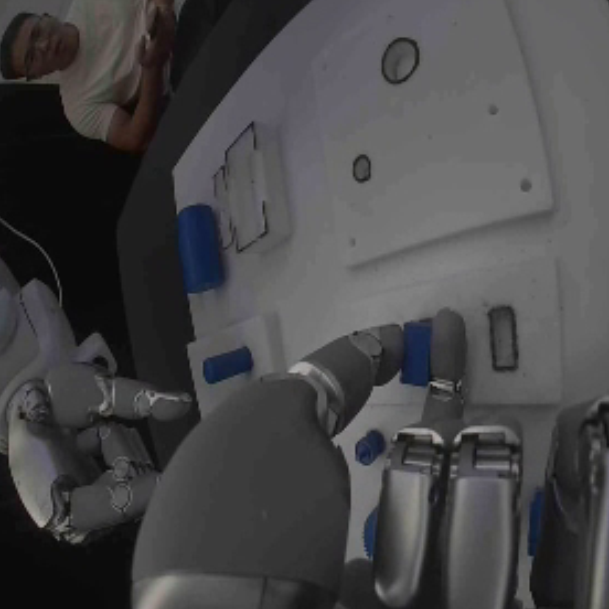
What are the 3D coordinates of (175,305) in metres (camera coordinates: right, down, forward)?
(-0.156, -0.004, 0.358)

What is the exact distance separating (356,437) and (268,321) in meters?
0.088

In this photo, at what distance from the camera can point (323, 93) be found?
0.169 metres

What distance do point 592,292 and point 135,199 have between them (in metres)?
0.559

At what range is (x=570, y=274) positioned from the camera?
91 millimetres

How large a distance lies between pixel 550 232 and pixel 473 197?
35 mm

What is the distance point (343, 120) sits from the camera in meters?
0.160

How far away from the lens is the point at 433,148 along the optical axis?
0.125m

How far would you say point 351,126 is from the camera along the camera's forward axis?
156mm

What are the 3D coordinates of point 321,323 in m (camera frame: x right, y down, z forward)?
(0.010, 0.009, 0.187)

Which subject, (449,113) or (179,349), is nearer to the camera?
(449,113)

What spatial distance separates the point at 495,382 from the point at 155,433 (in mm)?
545

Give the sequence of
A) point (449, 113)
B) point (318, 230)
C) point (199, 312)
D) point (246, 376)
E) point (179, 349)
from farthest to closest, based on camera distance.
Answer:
point (179, 349), point (199, 312), point (246, 376), point (318, 230), point (449, 113)

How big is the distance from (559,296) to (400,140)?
0.301 feet

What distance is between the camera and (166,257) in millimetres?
368

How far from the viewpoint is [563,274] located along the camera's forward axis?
0.093 meters

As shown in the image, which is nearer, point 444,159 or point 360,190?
point 444,159

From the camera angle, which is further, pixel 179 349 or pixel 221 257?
pixel 179 349

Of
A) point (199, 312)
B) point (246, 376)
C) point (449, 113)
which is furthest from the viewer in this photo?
point (199, 312)

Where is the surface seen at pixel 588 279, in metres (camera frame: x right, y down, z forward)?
(0.109, -0.015, 0.086)

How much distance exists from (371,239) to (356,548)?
16.4 centimetres

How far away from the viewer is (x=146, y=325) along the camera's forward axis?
0.452m

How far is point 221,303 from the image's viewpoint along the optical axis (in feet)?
0.885
